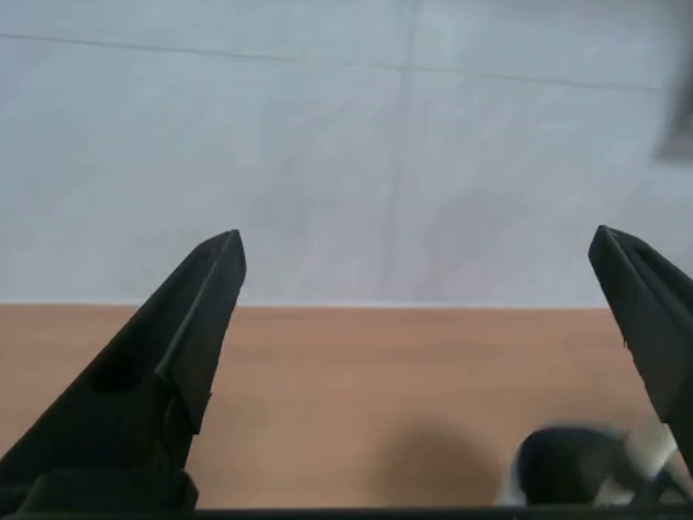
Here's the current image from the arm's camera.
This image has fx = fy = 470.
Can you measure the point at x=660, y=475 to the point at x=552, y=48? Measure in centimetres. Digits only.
57.6
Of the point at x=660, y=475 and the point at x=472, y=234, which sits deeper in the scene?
point at x=472, y=234
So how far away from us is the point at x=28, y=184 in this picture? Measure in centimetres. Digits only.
70.5
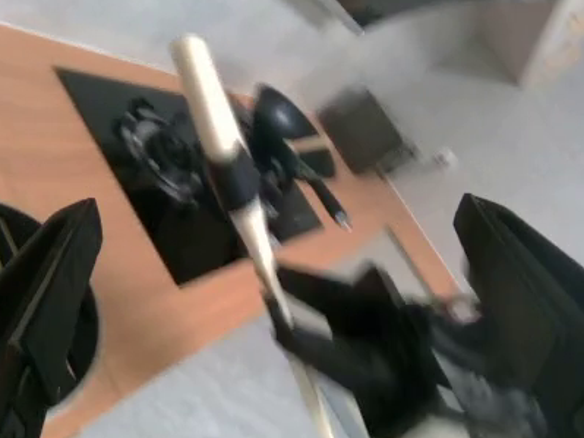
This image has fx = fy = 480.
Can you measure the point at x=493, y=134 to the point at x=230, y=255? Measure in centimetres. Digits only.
164.4
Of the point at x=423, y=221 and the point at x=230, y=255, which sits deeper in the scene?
point at x=423, y=221
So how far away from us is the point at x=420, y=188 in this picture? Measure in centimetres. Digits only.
227.1
